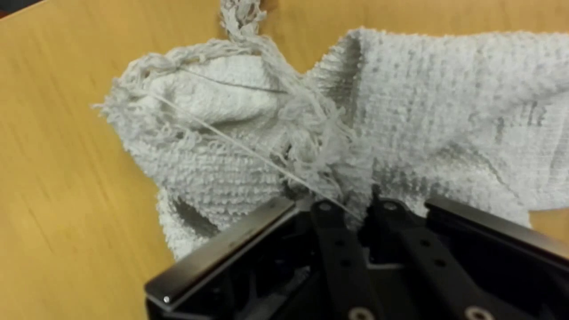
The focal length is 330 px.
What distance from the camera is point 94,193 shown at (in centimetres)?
21.4

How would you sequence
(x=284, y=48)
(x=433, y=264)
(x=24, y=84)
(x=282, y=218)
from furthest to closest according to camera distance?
(x=24, y=84) → (x=284, y=48) → (x=282, y=218) → (x=433, y=264)

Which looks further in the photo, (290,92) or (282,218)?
(290,92)

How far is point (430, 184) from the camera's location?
14.3 cm

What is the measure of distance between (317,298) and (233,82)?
0.107 m

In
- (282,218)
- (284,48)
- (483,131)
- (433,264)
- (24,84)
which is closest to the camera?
(433,264)

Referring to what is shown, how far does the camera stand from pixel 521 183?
0.152 m

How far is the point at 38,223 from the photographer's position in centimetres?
23.0

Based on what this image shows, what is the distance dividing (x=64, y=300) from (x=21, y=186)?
0.094 meters

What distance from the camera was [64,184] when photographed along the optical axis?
8.50 inches

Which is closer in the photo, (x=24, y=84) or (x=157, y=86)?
(x=157, y=86)

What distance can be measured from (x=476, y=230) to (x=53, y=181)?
0.799ft

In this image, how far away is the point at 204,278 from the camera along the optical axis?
0.087 m

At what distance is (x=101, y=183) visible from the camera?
0.211m

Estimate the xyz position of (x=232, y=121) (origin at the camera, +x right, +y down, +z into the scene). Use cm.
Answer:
(-2.5, -1.9, 15.5)

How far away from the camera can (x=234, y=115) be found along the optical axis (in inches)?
6.01

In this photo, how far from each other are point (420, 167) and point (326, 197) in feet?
0.146

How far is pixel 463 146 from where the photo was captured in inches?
5.70

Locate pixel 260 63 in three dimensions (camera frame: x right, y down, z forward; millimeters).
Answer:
(-12, -47, 157)

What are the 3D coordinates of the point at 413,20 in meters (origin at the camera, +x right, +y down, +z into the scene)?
(0.060, -0.067, 0.154)

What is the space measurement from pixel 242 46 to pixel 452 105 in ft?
0.328

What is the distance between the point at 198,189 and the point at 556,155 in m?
0.165

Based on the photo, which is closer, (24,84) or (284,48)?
(284,48)
